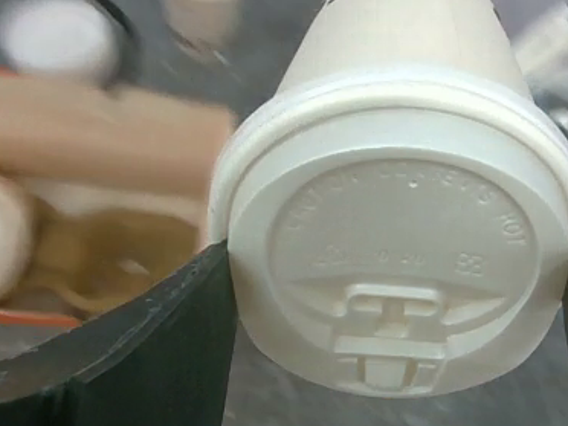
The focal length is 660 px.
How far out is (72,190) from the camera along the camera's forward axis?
0.534 metres

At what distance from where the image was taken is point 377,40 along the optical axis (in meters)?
0.141

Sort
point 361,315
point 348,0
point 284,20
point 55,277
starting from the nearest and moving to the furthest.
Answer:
point 361,315, point 348,0, point 55,277, point 284,20

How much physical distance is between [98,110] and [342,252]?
0.363m

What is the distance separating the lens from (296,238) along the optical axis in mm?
139

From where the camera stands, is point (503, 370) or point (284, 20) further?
point (284, 20)

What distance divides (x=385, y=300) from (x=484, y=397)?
49.1cm

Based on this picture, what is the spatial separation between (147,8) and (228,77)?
120mm

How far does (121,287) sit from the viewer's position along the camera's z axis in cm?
52.1

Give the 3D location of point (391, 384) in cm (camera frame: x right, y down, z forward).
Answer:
(2.6, 4.1, 15.9)

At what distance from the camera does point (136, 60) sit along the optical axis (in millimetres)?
710

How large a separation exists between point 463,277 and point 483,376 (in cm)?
3.3

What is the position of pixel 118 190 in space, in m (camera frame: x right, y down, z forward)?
(-0.123, -0.018, 0.537)

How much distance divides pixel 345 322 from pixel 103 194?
1.362 feet

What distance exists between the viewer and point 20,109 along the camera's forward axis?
46.6 cm

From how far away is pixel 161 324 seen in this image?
4.05 inches

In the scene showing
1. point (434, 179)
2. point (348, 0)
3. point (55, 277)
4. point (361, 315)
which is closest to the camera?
point (434, 179)

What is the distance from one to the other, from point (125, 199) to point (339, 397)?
24.2 centimetres

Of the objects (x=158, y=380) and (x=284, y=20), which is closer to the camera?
(x=158, y=380)

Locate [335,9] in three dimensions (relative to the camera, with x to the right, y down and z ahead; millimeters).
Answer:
(14, -54, 175)

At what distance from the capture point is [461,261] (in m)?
0.136

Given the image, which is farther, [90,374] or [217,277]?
[217,277]

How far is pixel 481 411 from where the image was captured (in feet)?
1.904
